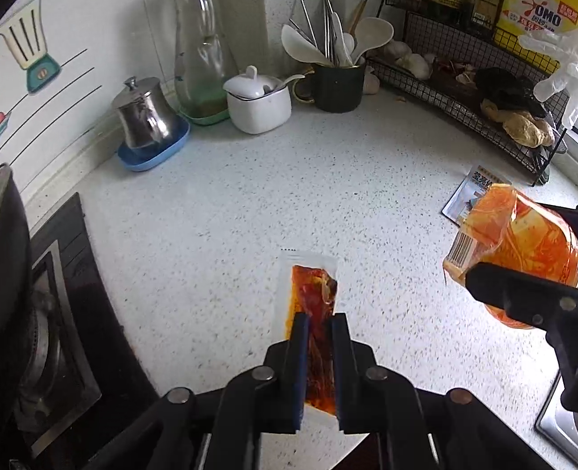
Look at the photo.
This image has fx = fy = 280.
### Tell me how far into the scene the spot at <263, 289> sits, measured from the camera.
Options: 52.9 centimetres | 25.6 centimetres
25.6 centimetres

### How far is the spot at <202, 414> from me, looking through this camera?
Options: 6.2 centimetres | 3.2 centimetres
6.2 centimetres

### Say the depth of the spot at <395, 196>.
Options: 30.7 centimetres | 61.7 centimetres | 124.1 centimetres | 249.5 centimetres
30.7 centimetres

### which of the spot at <510, 400> and the spot at <102, 117> does the camera see from farther away
Options: the spot at <102, 117> | the spot at <510, 400>
the spot at <102, 117>

### The spot at <496, 365> — depth?
Options: 26.2 centimetres | 18.5 centimetres | 13.1 centimetres
18.5 centimetres

### Would the spot at <398, 53> be more than 90 centimetres from the camera in this shot?
Options: Yes | No
No

### If you measured straight from the spot at <398, 53> to the spot at <510, 400> with a ruler, what would you get?
Options: 33.7 centimetres | 55.1 centimetres | 90.2 centimetres
55.1 centimetres

